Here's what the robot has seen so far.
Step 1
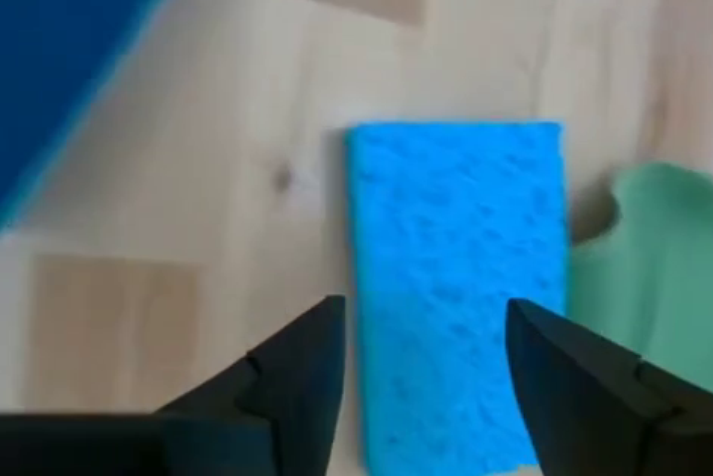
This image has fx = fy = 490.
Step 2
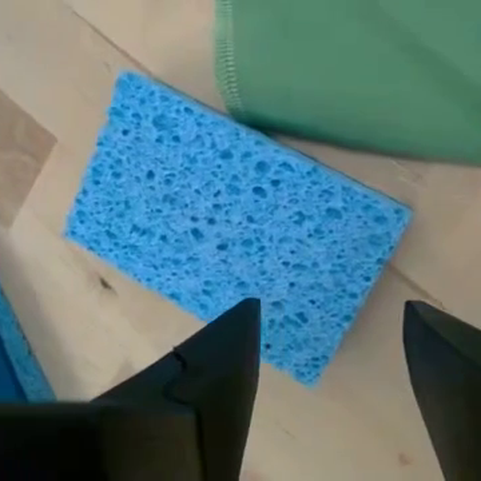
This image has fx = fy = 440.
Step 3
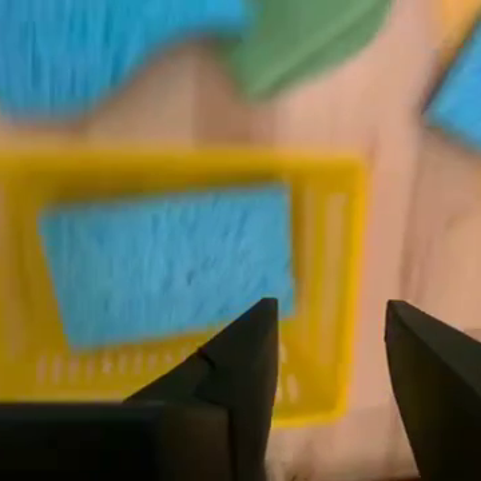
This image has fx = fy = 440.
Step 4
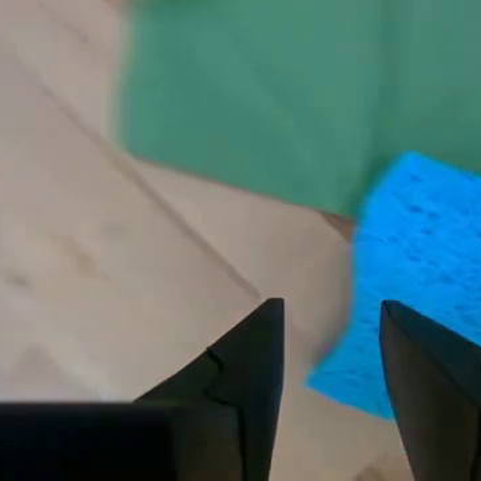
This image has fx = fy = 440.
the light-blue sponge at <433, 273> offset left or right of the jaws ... 4.3 cm to the right
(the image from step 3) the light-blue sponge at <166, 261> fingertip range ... 9.1 cm
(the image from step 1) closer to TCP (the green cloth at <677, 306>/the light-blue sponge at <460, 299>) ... the light-blue sponge
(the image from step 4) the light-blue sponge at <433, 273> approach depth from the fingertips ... 5.5 cm
